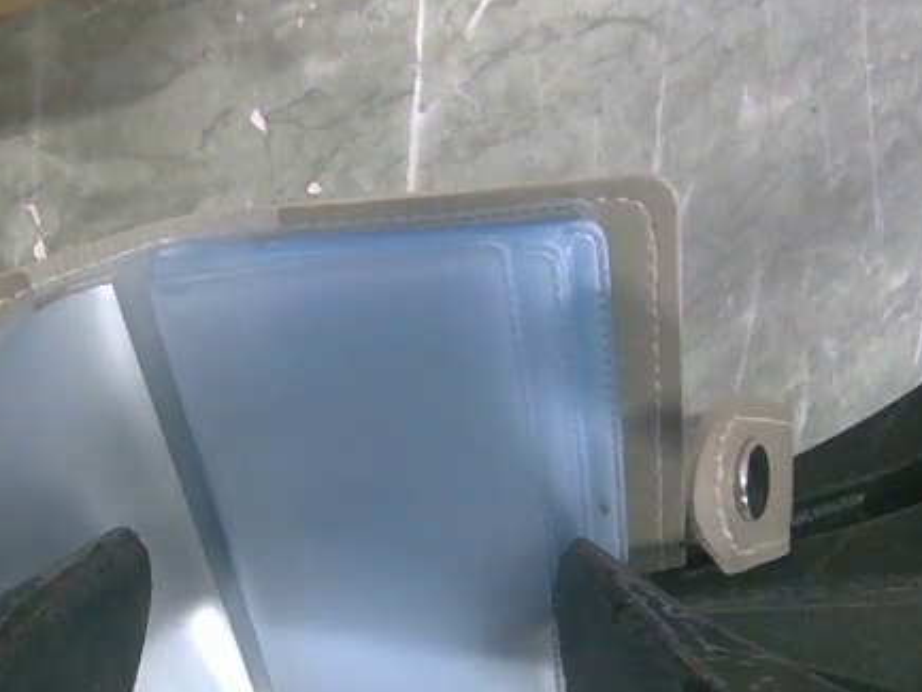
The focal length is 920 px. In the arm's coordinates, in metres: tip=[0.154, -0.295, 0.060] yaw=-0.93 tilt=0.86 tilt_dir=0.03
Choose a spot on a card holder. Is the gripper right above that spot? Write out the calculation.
Card holder: at (339, 460)
Spot straight below the gripper: (348, 549)
Error right in the image ≈ -0.002 m
Error up in the image ≈ 0.015 m
Image right, in the arm's axes = (cos(yaw), sin(yaw)) = (cos(-0.93), sin(-0.93)) = (0.598, -0.802)
Image up, in the arm's axes = (-sin(yaw), cos(yaw)) = (0.802, 0.598)
Move = error right × image right + error up × image up = -0.002 × (0.598, -0.802) + 0.015 × (0.802, 0.598) = (0.011, 0.011) m
New position = tip + move = (0.154, -0.295) + (0.011, 0.011) = (0.165, -0.284) m
Length of the move = √(0.011² + 0.011²) = 0.016 m
Lined up (within 0.02 m)? 0.016 < 0.02, so yes
